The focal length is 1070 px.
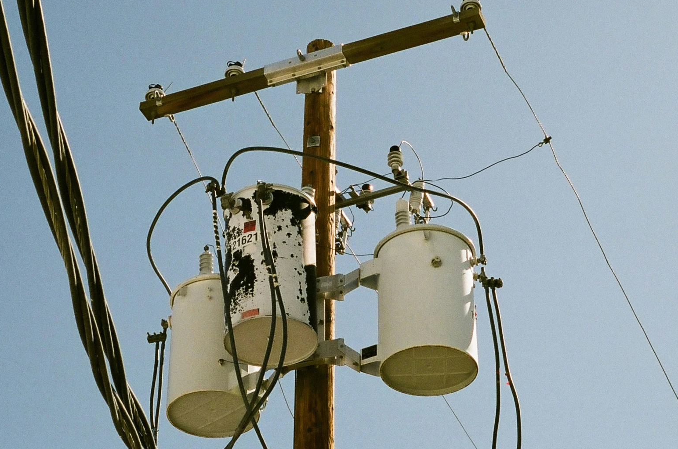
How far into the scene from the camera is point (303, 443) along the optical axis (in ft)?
18.2

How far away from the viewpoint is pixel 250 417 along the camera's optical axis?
16.7ft

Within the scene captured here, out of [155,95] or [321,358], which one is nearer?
[321,358]

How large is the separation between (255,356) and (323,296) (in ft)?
1.62

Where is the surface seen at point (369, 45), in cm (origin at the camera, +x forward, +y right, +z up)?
(704, 20, 117)

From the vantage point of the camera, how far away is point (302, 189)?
19.8 ft

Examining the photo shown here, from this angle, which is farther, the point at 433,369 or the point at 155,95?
the point at 155,95

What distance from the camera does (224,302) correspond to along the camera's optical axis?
5275mm

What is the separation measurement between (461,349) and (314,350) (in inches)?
33.1

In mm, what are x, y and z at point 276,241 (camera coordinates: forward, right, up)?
(5620, -329, -90)

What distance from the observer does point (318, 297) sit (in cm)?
587

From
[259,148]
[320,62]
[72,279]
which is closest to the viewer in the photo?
[72,279]

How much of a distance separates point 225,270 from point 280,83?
1.89 m

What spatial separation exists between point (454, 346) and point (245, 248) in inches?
47.4

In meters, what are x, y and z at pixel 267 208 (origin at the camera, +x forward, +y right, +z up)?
(5.75, -0.38, 0.09)

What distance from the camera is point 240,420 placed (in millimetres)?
5892

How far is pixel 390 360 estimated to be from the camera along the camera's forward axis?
538cm

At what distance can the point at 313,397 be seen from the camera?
570cm

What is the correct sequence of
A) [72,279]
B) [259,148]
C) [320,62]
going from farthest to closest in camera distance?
[320,62]
[259,148]
[72,279]

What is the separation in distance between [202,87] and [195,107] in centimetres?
16

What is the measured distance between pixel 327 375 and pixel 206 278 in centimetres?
85

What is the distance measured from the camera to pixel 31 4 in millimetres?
2593

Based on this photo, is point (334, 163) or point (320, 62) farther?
point (320, 62)
